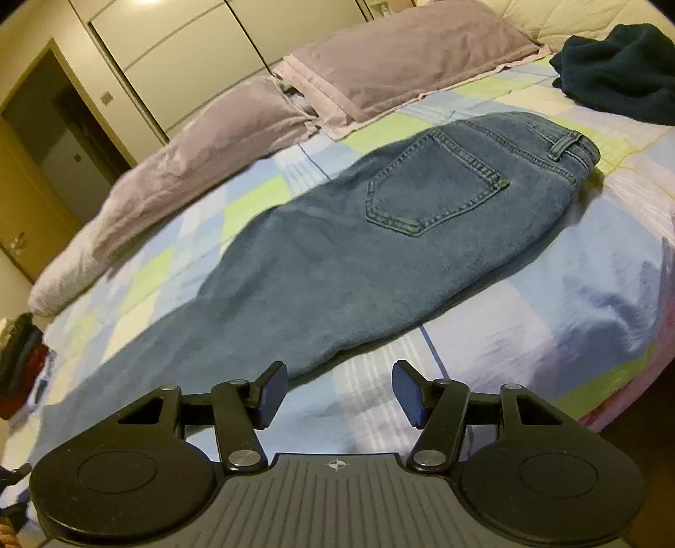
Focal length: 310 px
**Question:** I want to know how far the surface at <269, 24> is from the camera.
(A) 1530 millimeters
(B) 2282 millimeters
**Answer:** (A) 1530 millimeters

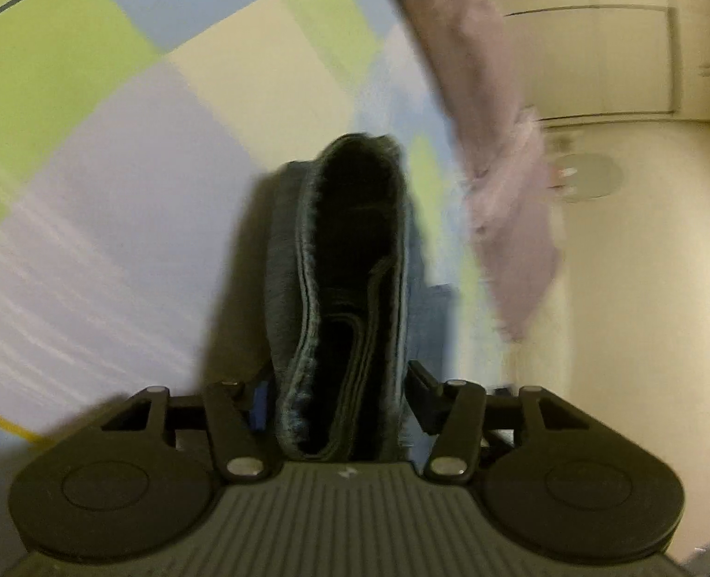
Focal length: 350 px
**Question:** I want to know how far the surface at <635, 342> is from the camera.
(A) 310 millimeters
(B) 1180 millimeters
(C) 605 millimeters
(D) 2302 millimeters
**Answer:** (B) 1180 millimeters

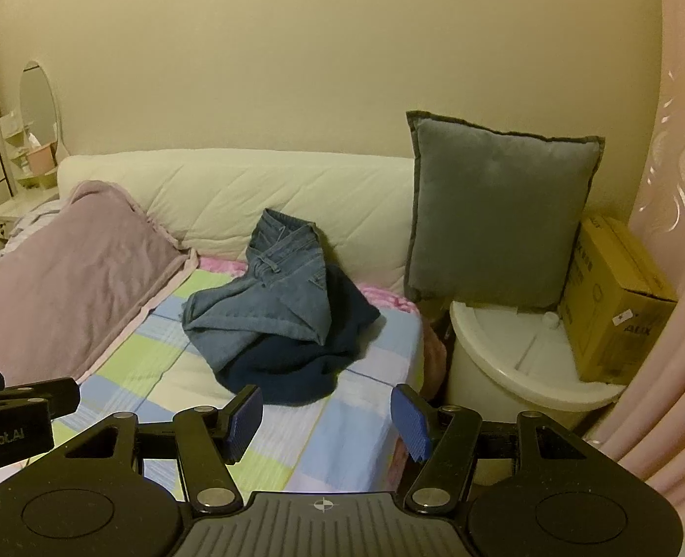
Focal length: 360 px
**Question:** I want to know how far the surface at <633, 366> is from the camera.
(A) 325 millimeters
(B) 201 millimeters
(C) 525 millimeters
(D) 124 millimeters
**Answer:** (C) 525 millimeters

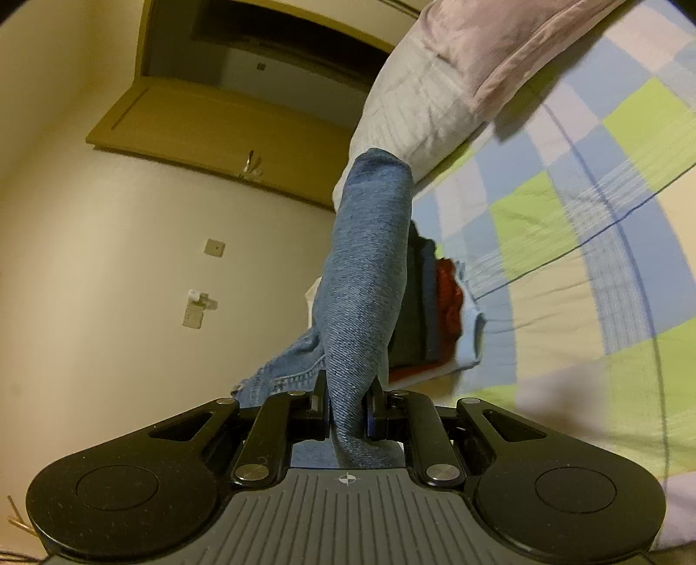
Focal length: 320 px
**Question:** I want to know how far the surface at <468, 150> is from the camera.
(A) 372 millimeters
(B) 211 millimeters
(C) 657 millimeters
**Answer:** (C) 657 millimeters

